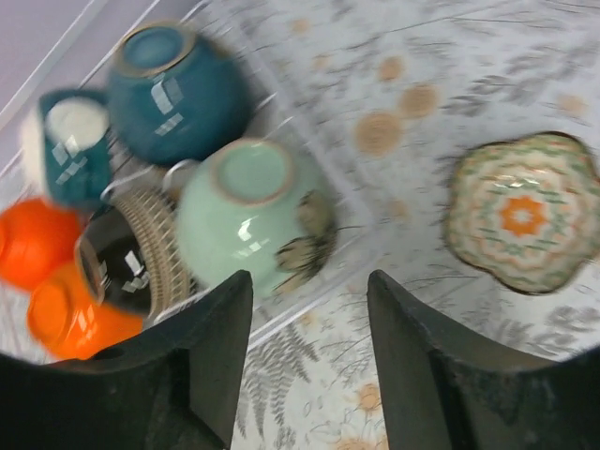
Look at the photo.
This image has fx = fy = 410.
Looking at this photo, what's the depth of pixel (590, 131) in centimetres? A rough figure will do. Just the number. Answer: 27
Looking at this photo, what's the depth of pixel (71, 28) in centimetres? A rough figure will do. Just the number. Answer: 42
Looking at this photo, what's the depth of pixel (242, 250) in centimetres? A rough figure will do. Just the number. Answer: 25
Looking at this photo, what's the depth of pixel (533, 224) in centimetres? A rough figure will do. Just the number. Answer: 25
Looking at this photo, what's the depth of pixel (8, 37) in centimetres? A rough figure will do. Just the number. Answer: 40
Looking at this photo, what's the depth of pixel (438, 143) in centimetres? A rough figure will do. Just the number. Answer: 31
Tell me if pixel (158, 192) is beyond 10 cm from the camera. Answer yes or no. Answer: Yes
What's the straight distance from pixel (158, 192) over to pixel (242, 250) in centimetres? A rough figure will do. Just the number. Answer: 11
